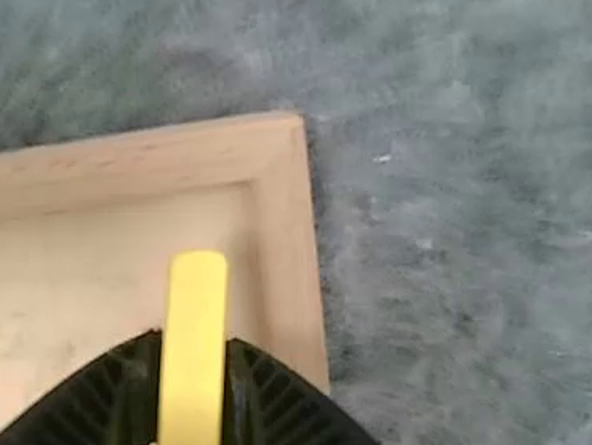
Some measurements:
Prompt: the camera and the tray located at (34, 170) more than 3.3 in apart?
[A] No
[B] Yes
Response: [B]

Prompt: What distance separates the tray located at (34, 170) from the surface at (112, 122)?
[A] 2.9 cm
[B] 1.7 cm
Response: [B]

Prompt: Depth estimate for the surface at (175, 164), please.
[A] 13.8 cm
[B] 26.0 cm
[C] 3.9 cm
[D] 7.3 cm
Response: [A]

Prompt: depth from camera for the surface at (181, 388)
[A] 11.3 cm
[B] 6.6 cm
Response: [A]

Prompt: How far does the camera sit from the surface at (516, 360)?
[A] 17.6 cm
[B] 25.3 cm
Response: [A]

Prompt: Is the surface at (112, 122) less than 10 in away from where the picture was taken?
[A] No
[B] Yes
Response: [B]

